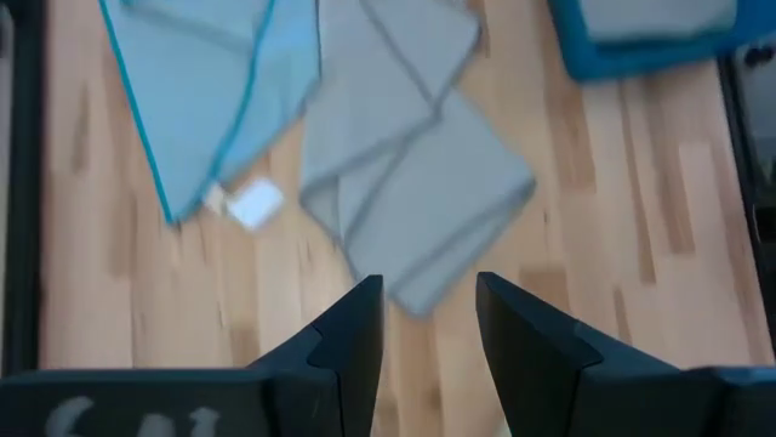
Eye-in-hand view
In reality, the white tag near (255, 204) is 53 mm wide.
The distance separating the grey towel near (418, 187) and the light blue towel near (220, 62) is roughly 257 mm.
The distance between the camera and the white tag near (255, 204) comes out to 404 mm.
